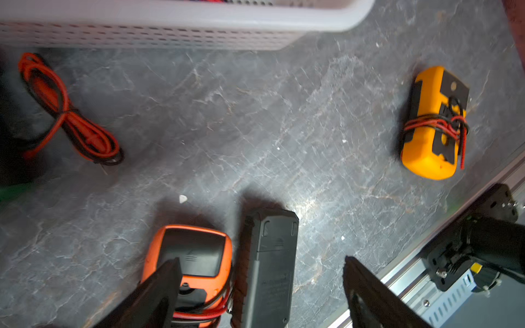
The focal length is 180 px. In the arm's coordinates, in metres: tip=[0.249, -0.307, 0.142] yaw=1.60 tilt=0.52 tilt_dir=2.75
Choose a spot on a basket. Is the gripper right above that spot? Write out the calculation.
Basket: pixel (247, 25)
Where the gripper would land: (236, 208)
Error right in the picture ≈ -0.002 m
Error up in the picture ≈ 0.133 m
Picture right, in the arm's axes = (cos(yaw), sin(yaw)) = (cos(1.60), sin(1.60)) = (-0.029, 1.000)
Picture up, in the arm's axes = (-sin(yaw), cos(yaw)) = (-1.000, -0.029)
Move = error right × picture right + error up × picture up = -0.002 × (-0.029, 1.000) + 0.133 × (-1.000, -0.029) = (-0.133, -0.006) m
Goal = tip + move = (0.249, -0.307) + (-0.133, -0.006) = (0.116, -0.313) m
Distance to move = √((-0.133)² + (-0.006)²) = 0.133 m
Lined up (within 0.02 m)? 0.133 ≥ 0.02, so no
